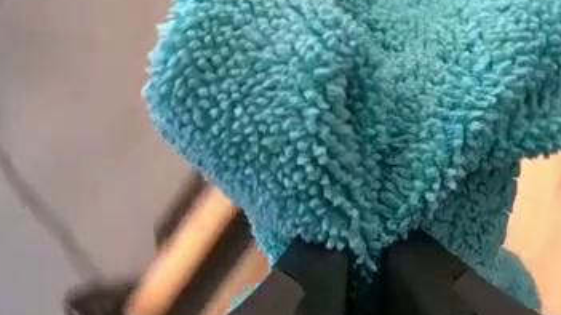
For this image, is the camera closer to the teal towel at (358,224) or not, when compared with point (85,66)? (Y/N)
Y.
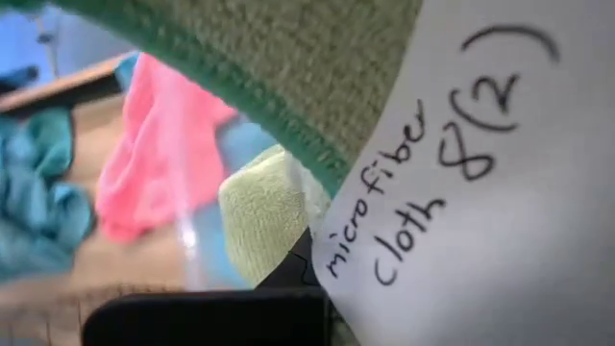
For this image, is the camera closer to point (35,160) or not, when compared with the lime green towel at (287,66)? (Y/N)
N.
